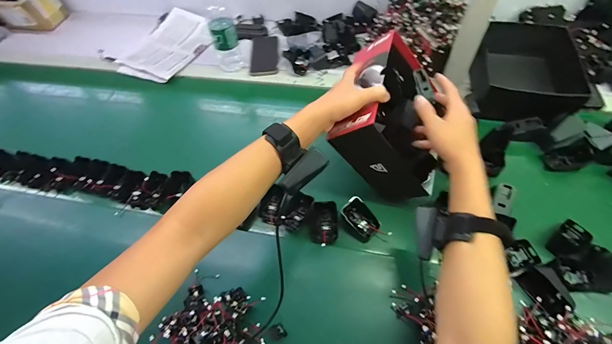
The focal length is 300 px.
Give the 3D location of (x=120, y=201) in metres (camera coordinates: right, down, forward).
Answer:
(-0.381, 0.061, 0.621)

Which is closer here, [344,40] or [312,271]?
[312,271]

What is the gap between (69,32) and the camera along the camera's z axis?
107.5 cm

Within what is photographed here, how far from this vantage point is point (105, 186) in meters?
0.630

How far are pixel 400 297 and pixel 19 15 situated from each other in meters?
1.392

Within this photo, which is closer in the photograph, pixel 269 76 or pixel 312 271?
pixel 312 271

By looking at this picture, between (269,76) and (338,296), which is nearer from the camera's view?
(338,296)

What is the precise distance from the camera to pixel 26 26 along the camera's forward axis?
1.021m

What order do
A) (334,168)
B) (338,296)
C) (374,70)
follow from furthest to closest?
(334,168) → (338,296) → (374,70)

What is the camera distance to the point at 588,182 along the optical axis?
569 millimetres

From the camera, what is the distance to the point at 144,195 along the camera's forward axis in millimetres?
618

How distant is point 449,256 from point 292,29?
769 mm

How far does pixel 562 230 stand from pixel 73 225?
993mm

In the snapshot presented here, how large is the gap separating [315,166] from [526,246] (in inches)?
14.95

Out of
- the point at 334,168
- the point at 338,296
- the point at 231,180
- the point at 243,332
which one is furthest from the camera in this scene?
the point at 334,168

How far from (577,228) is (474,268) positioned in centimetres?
32.7

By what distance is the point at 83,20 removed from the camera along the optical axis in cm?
106.8

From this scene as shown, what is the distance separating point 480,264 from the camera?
1.068 feet

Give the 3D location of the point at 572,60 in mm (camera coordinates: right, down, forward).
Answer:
(604, -252, 685)

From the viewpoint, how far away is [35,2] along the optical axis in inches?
38.45

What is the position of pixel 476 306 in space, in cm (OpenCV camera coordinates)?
(17.4, 13.8, 31.0)

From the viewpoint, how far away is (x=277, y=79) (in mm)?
794

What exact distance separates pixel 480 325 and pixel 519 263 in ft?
0.821
